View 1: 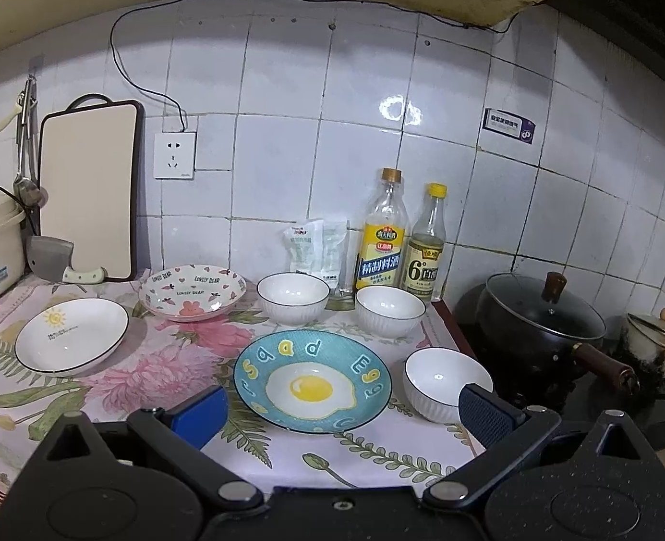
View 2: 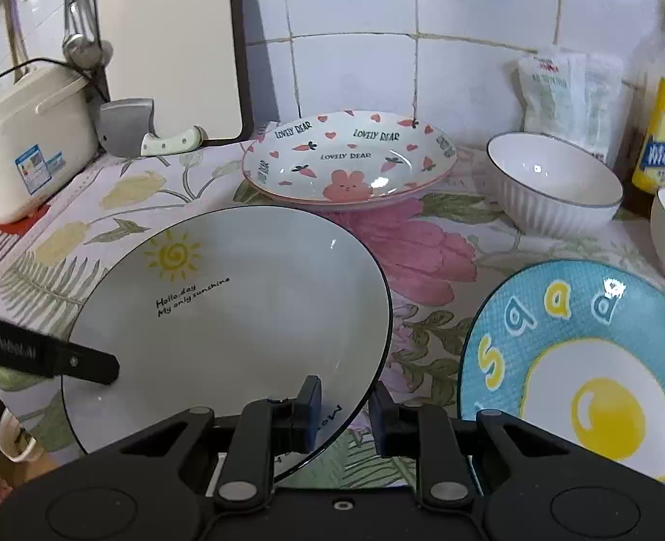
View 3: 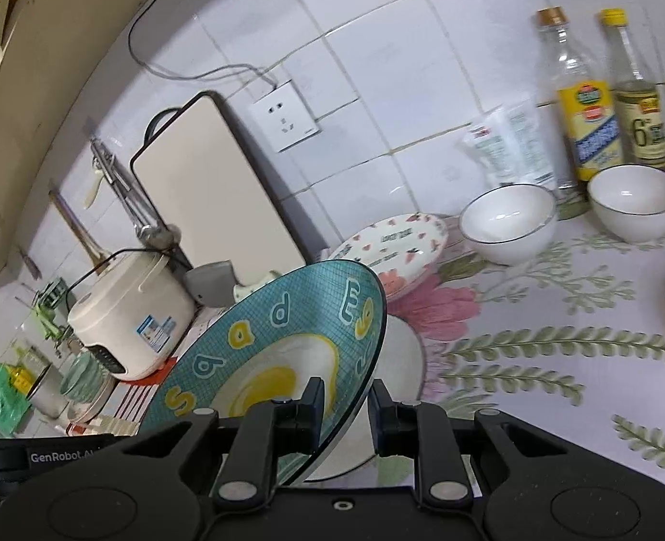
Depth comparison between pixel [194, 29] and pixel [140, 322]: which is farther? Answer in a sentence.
Pixel [140, 322] is more distant.
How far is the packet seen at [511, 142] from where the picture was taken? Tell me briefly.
Approximately 41.5 cm.
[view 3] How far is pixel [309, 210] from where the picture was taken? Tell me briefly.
Depth: 62.3 cm.
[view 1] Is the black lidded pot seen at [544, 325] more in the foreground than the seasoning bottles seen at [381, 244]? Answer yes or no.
yes
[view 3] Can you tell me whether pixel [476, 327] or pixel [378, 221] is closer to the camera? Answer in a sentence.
The nearer one is pixel [476, 327].
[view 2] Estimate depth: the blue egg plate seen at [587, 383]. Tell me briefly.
About 16.2 cm from the camera.
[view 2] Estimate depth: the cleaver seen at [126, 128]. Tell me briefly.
45.9 cm or so.
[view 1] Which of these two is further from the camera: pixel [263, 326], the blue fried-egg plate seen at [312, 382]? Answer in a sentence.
That's pixel [263, 326].
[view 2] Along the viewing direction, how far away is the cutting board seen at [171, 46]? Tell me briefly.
Somewhere near 37.4 cm.
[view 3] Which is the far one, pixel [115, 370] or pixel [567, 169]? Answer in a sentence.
The farther one is pixel [115, 370].
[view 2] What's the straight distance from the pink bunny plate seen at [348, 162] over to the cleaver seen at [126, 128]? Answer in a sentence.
I get 36.9 cm.
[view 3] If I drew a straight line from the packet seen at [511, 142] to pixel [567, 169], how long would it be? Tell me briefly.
approx 10.2 cm
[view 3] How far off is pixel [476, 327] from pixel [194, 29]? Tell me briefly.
58.8 cm
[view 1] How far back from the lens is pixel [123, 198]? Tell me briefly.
Somewhere near 61.2 cm.
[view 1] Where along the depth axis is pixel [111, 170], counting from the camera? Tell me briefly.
About 59.4 cm.
